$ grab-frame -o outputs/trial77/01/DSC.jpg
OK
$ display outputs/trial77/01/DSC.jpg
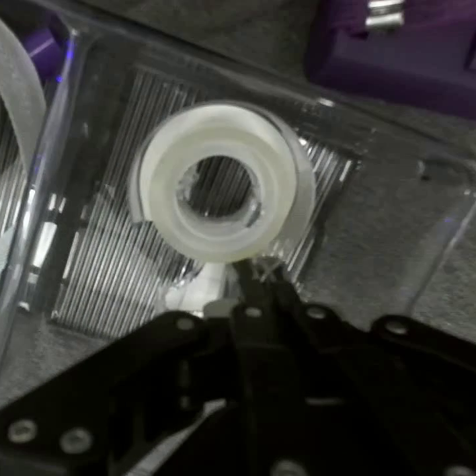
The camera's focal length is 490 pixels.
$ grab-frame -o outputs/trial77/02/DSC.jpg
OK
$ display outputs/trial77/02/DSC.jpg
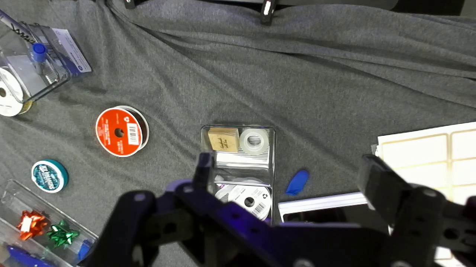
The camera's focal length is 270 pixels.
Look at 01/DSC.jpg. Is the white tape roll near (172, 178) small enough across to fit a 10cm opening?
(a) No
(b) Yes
b
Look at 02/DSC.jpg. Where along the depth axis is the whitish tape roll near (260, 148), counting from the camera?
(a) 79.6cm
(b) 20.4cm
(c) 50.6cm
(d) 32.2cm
c
